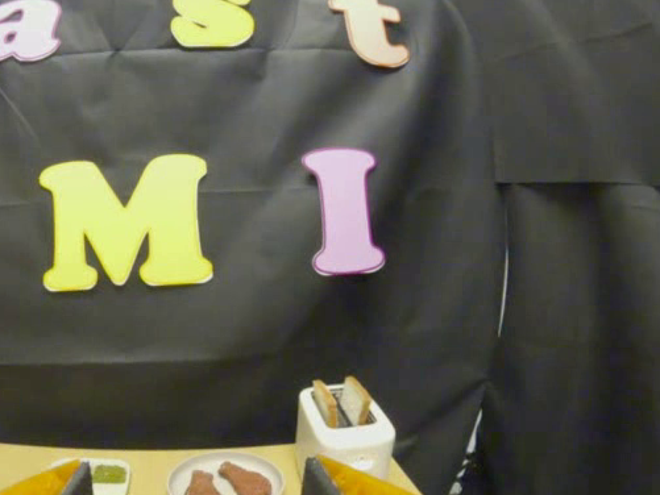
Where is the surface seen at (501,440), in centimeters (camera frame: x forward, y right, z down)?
(97.6, 51.0, 54.1)

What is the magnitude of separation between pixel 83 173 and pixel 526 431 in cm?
123.7

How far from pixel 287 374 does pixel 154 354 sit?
294 mm

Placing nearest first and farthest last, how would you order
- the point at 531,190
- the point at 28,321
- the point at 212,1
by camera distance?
1. the point at 28,321
2. the point at 212,1
3. the point at 531,190

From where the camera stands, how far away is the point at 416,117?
0.99 metres

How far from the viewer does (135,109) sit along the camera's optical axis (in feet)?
2.58

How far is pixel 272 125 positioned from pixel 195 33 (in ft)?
1.03

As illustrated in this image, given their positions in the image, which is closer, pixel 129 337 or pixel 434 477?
pixel 129 337

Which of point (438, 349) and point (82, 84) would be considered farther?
point (438, 349)

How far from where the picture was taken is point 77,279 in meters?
0.74

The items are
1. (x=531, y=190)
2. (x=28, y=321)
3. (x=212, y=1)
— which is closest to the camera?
(x=28, y=321)

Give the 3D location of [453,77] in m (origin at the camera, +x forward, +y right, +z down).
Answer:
(1.064, 0.382, -0.535)

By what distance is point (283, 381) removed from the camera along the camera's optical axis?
0.89 m

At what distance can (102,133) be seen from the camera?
0.76m

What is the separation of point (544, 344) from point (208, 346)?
796mm

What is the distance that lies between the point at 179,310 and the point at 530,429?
917 mm

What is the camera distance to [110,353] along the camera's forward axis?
0.75 metres

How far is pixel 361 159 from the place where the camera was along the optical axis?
3.115ft

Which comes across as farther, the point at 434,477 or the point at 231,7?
the point at 434,477

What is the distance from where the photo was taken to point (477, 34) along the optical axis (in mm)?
1047

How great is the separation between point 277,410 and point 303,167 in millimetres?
609

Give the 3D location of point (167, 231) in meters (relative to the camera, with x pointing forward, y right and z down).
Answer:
(0.814, -0.323, -0.042)

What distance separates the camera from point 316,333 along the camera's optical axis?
0.91 m
